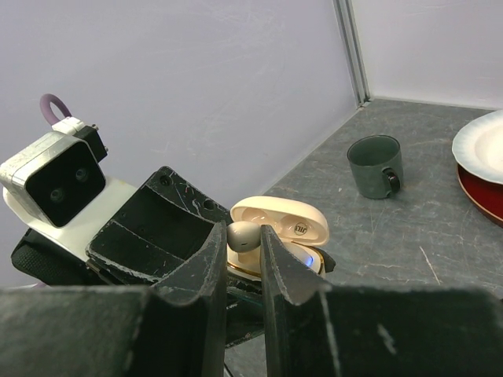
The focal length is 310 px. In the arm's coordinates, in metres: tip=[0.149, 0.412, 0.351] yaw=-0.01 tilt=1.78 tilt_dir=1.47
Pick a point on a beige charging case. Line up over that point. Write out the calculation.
Beige charging case: pixel (299, 224)
Going straight down, the gripper lands: below the picture
Gap right in the picture ≈ 0.024 m
Gap up in the picture ≈ 0.005 m
Picture right, in the arm's axes = (cos(yaw), sin(yaw)) = (cos(-0.01), sin(-0.01)) = (1.000, -0.010)
Picture up, in the arm's axes = (-sin(yaw), cos(yaw)) = (0.010, 1.000)
Move = gap right × picture right + gap up × picture up = 0.024 × (1.000, -0.010) + 0.005 × (0.010, 1.000) = (0.024, 0.005) m
Goal = tip + move = (0.149, 0.412) + (0.024, 0.005) = (0.173, 0.417) m
Length of the move = √(0.024² + 0.005²) = 0.025 m
Lined up before the move (within 0.02 m)? 0.025 ≥ 0.02, so no
